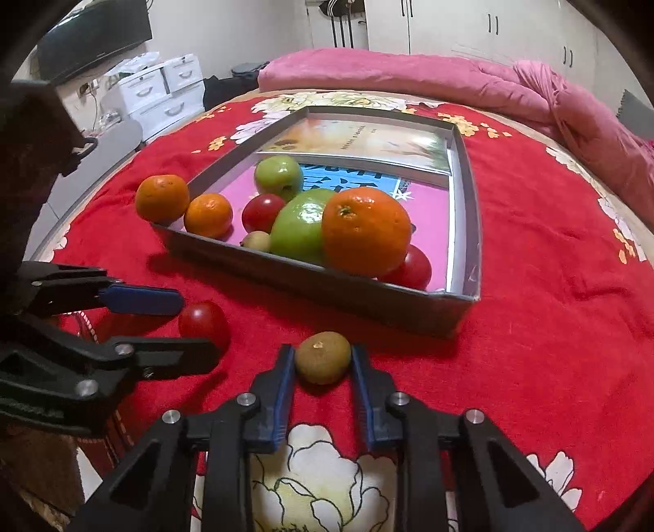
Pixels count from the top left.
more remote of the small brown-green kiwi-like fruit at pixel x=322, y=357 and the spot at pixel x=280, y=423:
The small brown-green kiwi-like fruit at pixel x=322, y=357.
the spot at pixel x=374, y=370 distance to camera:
9.6 centimetres.
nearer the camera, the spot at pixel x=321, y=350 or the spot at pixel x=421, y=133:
The spot at pixel x=321, y=350.
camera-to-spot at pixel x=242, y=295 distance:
14.7 centimetres.
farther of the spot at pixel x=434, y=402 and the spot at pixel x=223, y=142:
The spot at pixel x=223, y=142.
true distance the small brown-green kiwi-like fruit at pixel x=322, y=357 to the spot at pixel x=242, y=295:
6.8 centimetres.
